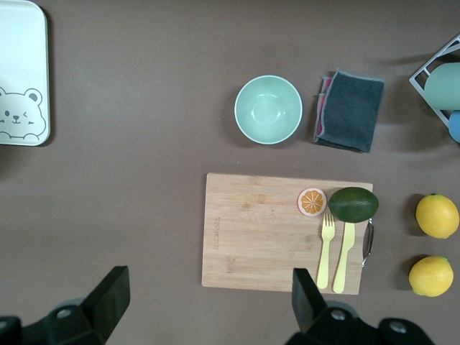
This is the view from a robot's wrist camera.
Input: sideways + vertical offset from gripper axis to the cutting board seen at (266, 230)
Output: You'd move 3.3 inches right and 3.9 inches down.
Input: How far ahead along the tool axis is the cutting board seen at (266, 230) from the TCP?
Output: Something like 15.2 inches.
